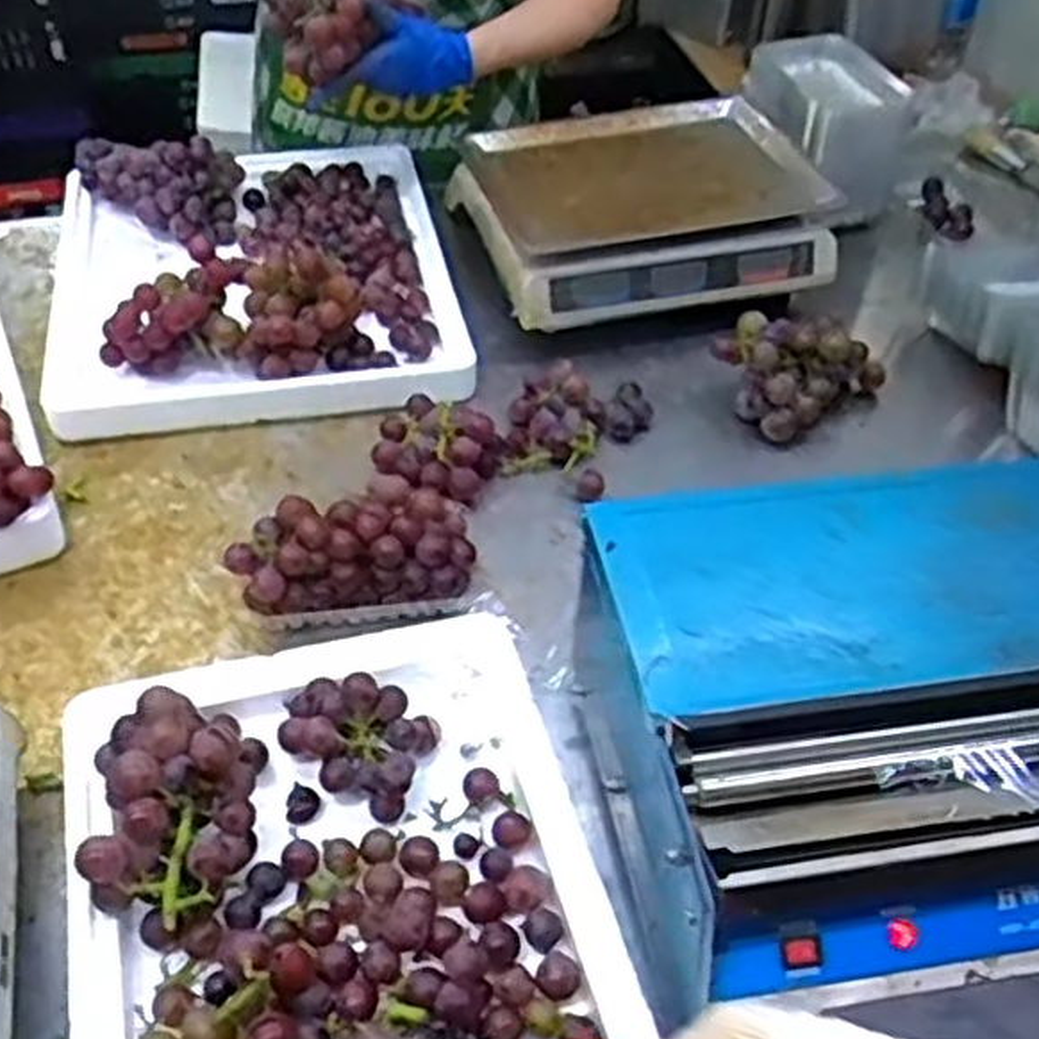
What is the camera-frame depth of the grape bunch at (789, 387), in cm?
102.5
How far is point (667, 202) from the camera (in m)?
1.138
